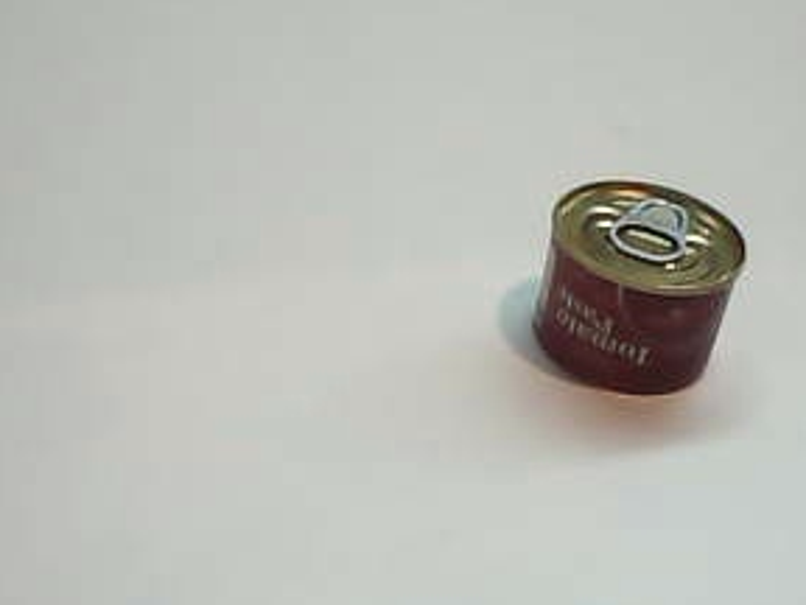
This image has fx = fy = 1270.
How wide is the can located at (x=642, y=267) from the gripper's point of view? 1.9in
